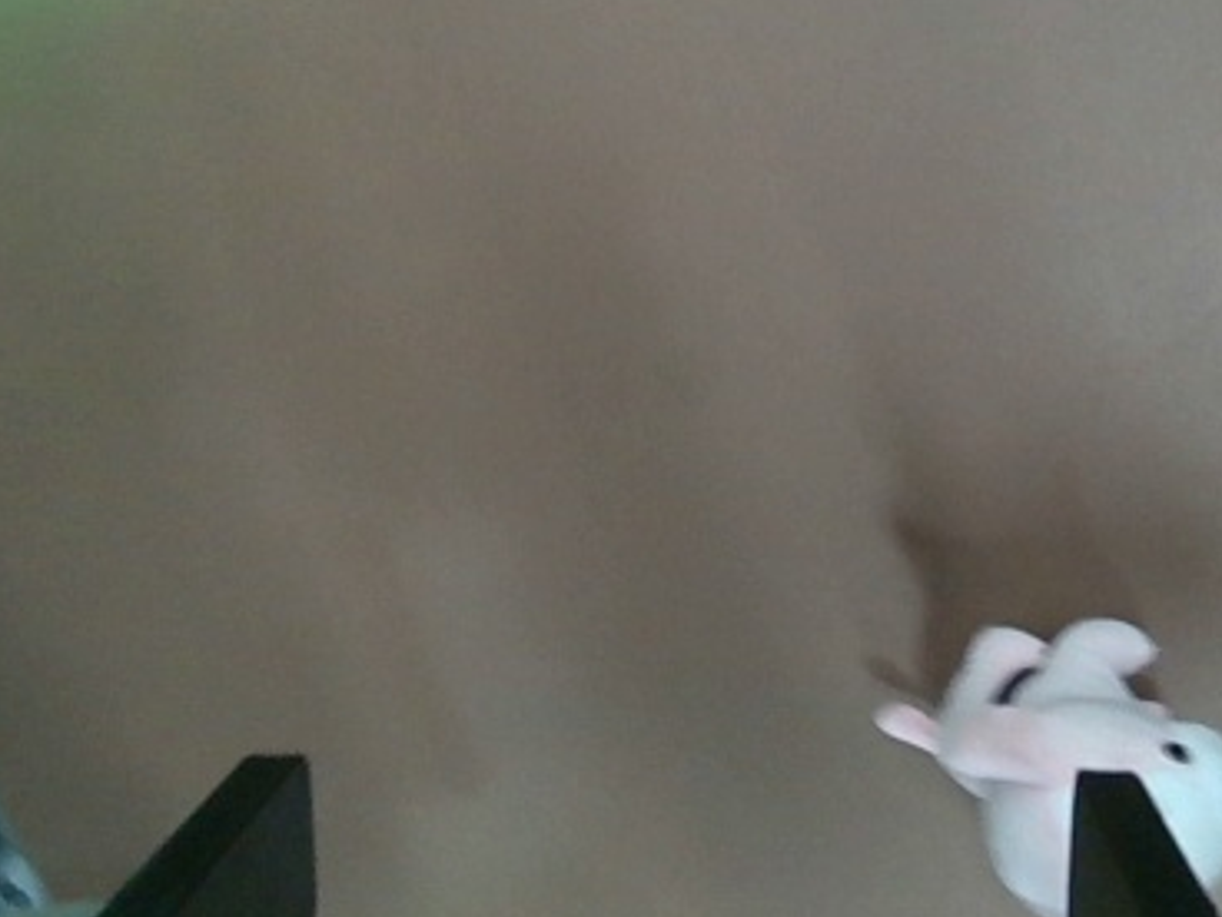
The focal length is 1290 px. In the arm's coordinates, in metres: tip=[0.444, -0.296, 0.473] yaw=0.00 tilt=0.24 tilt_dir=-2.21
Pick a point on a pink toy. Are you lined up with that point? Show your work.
Pink toy: pixel (1041, 712)
Where the gripper would land: (891, 226)
Gap right in the image ≈ 0.071 m
Gap up in the image ≈ -0.193 m
Image right, in the arm's axes = (cos(yaw), sin(yaw)) = (cos(0.00), sin(0.00)) = (1.000, 0.000)
Image up, in the arm's axes = (-sin(yaw), cos(yaw)) = (0.000, 1.000)
Move = gap right × image right + gap up × image up = 0.071 × (1.000, 0.000) + (-0.193) × (0.000, 1.000) = (0.071, -0.193) m
Target = tip + move = (0.444, -0.296) + (0.071, -0.193) = (0.515, -0.489) m
Distance to move = √(0.071² + (-0.193)²) = 0.206 m
Lined up (within 0.02 m)? 0.206 ≥ 0.02, so no
